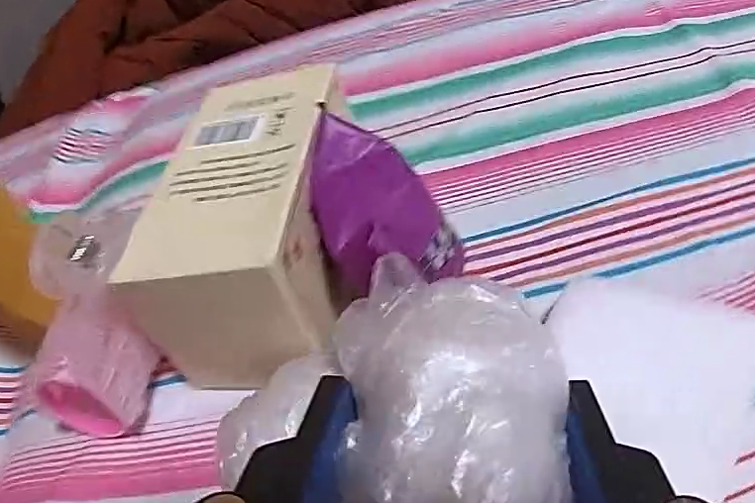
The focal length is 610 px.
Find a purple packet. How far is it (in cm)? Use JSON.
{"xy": [372, 201], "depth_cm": 15.0}
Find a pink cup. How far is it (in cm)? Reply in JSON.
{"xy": [99, 374], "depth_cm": 14.5}
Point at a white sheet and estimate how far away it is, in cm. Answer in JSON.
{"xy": [654, 345], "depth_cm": 13.8}
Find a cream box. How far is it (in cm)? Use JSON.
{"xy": [248, 216], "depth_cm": 14.9}
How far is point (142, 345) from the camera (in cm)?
16.1
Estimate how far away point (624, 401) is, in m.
0.13
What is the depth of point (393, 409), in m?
0.10
